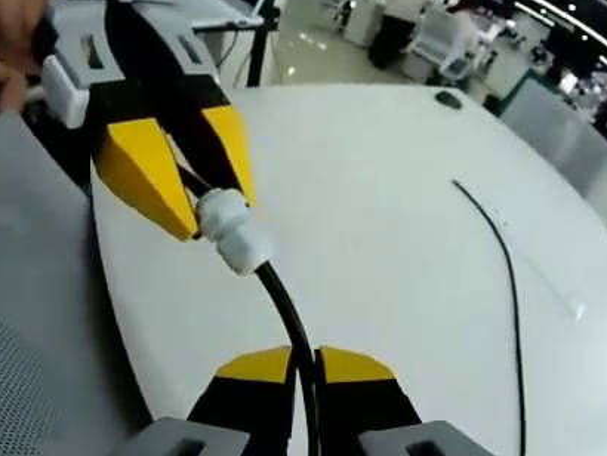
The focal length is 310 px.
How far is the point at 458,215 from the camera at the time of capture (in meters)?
0.483

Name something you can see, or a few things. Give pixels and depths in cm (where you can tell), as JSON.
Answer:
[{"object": "cable", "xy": [287, 302]}, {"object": "gland", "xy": [233, 236], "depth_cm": 10.5}, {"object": "mesh chair", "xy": [0, 363]}]

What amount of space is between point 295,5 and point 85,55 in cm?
513.0

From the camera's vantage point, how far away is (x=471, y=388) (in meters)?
0.283

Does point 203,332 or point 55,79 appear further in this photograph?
point 203,332

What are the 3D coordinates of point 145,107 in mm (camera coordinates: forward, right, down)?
(101, -60, -44)

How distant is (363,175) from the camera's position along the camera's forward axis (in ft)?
1.597

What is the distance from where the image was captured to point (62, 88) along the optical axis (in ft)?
0.270

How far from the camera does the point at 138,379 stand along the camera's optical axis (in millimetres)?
223

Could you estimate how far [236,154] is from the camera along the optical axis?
4.87 inches

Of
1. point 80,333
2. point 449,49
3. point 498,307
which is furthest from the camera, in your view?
point 449,49

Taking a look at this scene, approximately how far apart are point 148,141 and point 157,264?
0.779 feet

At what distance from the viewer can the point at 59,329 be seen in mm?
207

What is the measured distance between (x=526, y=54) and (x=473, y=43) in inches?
105.22

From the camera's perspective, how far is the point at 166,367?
9.41 inches

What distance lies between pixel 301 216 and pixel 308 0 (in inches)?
196.12

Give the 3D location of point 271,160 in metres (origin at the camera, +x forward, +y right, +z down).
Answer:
(0.458, -0.047, -0.100)

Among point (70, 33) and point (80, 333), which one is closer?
point (70, 33)
